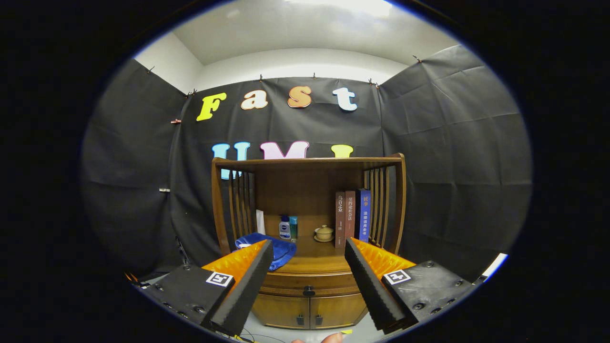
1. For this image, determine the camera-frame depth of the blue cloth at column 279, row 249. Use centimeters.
46.0 centimetres
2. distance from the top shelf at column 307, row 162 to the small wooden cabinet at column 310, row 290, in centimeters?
46.1 centimetres
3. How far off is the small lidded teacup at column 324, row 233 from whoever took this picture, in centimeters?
62.2 centimetres
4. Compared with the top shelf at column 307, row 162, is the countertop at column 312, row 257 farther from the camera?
Yes
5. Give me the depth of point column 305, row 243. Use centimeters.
62.9 centimetres
